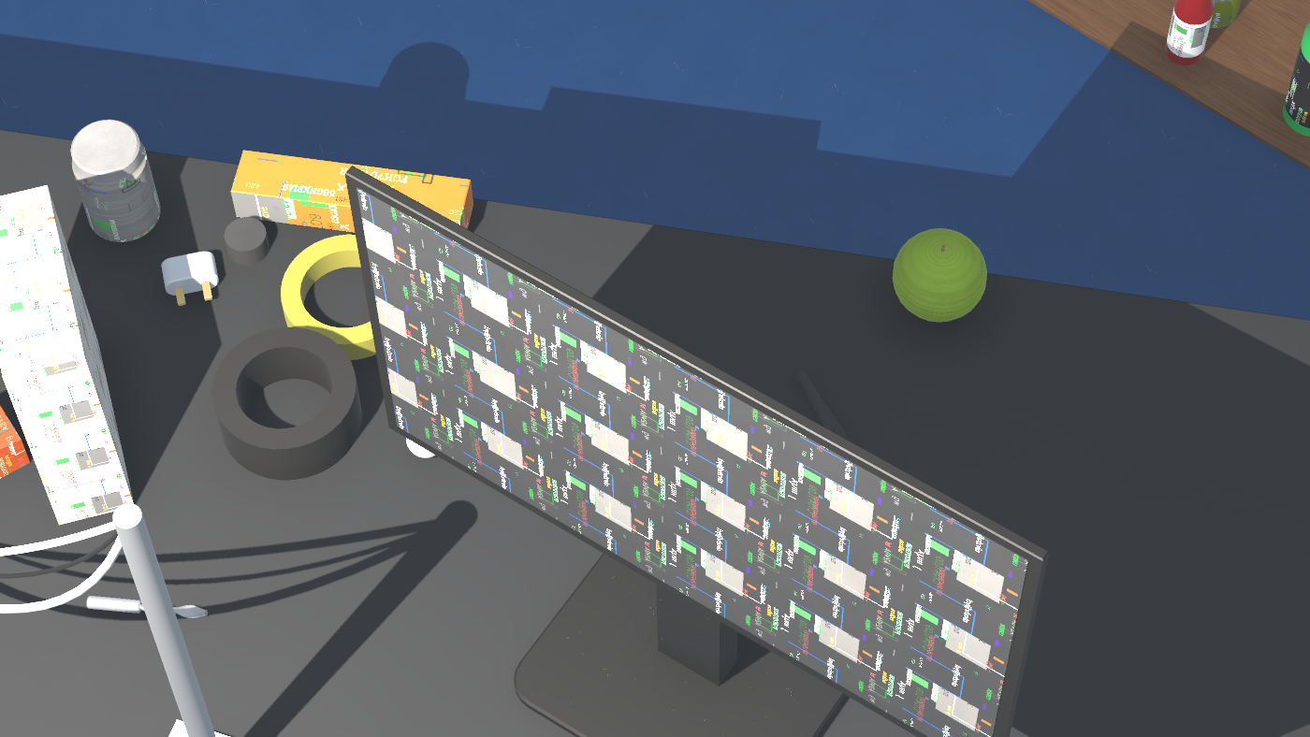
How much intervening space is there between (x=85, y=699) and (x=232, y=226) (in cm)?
42.8

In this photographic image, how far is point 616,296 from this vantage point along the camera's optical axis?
237.0cm

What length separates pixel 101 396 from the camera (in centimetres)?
218.5

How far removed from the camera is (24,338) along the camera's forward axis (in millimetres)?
2093

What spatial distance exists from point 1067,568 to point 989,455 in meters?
0.115

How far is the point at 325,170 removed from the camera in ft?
7.858

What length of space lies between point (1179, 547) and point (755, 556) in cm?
45.3

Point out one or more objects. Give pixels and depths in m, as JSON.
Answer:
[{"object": "plug", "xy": [190, 275], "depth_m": 2.359}]

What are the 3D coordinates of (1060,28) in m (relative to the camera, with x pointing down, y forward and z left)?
(-0.407, 3.451, -0.485)

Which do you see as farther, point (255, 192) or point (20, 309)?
point (255, 192)

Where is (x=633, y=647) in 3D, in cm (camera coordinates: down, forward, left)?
(21.2, 218.7, 1.6)

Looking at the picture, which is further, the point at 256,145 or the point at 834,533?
the point at 256,145

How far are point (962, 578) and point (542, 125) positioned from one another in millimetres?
1678

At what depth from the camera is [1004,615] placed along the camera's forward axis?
179.4 centimetres

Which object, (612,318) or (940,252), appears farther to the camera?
(940,252)

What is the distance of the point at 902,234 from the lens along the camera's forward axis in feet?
10.809

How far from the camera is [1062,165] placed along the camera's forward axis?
3.344 m

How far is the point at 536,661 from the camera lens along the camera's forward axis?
2.182 m
